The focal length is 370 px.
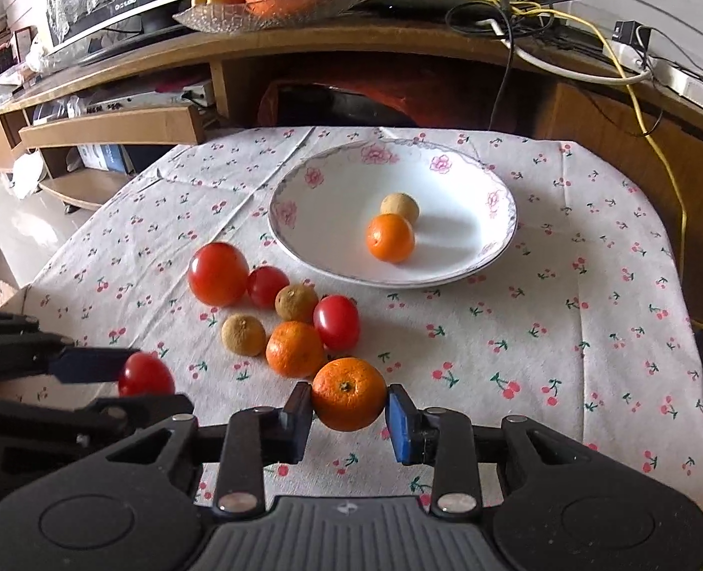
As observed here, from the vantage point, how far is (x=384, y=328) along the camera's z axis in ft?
0.76

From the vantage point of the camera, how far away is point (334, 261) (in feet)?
0.85

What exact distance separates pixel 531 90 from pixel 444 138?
22.8cm

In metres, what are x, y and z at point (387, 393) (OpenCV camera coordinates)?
(0.014, 0.040, 0.135)

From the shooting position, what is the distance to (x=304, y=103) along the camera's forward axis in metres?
0.47

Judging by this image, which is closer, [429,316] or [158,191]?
[429,316]

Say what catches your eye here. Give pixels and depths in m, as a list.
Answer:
- plate (495,249): 0.225 m
- table (518,319): 0.227 m

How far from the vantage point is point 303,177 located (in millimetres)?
305

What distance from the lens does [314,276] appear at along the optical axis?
0.27m

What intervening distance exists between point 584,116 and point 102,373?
1.520ft

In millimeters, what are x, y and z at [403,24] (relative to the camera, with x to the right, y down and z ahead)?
(57, -288, 333)

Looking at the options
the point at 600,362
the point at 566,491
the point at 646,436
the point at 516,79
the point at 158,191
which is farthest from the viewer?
the point at 516,79

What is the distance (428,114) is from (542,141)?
14.4 centimetres

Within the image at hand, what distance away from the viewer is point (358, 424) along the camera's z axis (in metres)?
0.13

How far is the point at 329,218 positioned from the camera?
29.5 cm

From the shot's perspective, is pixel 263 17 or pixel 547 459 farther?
pixel 263 17

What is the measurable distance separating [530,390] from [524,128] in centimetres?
43.2

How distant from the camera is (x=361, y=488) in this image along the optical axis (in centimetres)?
16.4
